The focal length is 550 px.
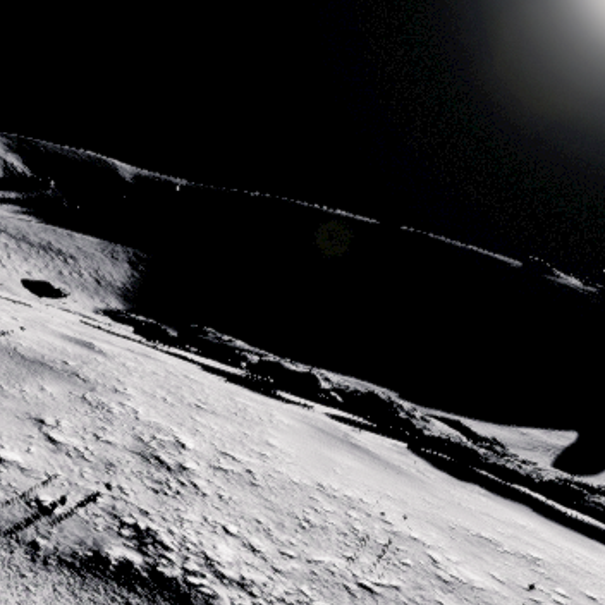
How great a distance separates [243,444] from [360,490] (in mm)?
739

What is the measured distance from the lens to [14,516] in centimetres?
168

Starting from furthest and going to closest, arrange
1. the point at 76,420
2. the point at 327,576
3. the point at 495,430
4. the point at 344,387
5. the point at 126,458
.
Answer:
the point at 495,430, the point at 344,387, the point at 76,420, the point at 126,458, the point at 327,576

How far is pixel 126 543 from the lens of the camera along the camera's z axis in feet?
5.84

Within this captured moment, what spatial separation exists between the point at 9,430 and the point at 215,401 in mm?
2041

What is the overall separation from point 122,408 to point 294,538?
1.38 metres

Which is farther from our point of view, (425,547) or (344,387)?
(344,387)

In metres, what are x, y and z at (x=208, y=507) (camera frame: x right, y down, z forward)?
(-0.41, 0.88, 2.28)

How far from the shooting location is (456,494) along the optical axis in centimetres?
421

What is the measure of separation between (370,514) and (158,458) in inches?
45.6

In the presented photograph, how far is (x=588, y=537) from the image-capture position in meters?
4.53

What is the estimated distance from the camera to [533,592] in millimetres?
2723

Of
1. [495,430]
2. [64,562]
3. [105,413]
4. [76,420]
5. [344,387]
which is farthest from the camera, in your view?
[495,430]

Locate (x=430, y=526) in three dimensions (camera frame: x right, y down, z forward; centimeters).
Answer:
(68, 125, 310)

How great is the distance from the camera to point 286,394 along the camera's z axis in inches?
312

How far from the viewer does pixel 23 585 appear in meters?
1.39

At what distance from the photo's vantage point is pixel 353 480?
11.2ft

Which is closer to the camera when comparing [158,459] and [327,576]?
[327,576]

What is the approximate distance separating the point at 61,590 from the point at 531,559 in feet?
8.79

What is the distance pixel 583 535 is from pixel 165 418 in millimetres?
3435

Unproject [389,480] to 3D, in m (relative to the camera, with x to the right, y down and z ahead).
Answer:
(0.56, 1.22, 3.78)

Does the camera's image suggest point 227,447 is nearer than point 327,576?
No

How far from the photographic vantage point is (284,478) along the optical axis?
2985 mm
